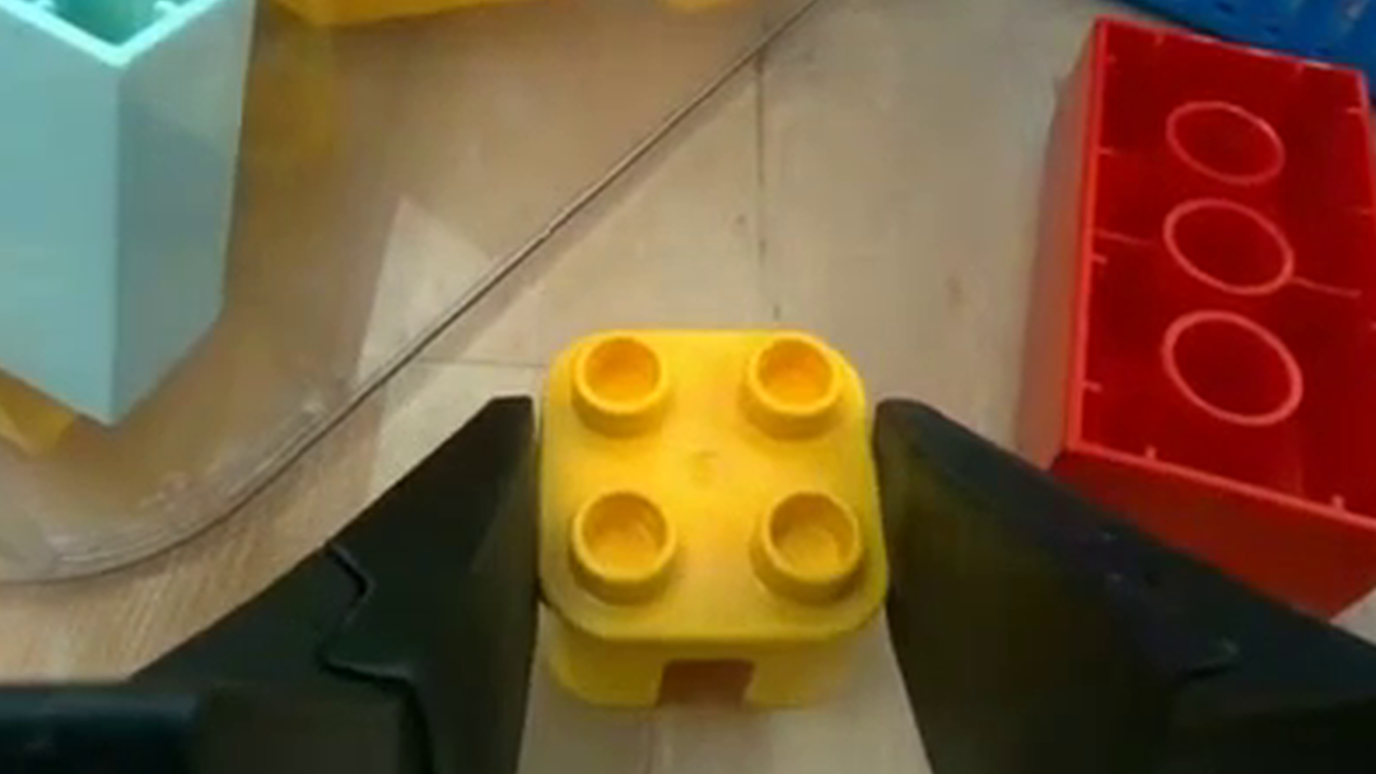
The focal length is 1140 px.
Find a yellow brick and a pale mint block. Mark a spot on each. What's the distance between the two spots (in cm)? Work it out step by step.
Yellow brick: pixel (712, 537), depth: about 10.0 cm
Pale mint block: pixel (1, 36), depth: about 7.5 cm
Offset in the image plane: about 6.3 cm
Depth offset = 10.0 - 7.5 = 2.5 cm
Total distance = sqrt(offset in the image plane^2 + depth offset^2) = sqrt(6.3^2 + 2.5^2) = 6.8 cm
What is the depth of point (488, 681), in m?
0.077
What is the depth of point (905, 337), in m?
0.138
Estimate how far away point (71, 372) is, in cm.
9.4
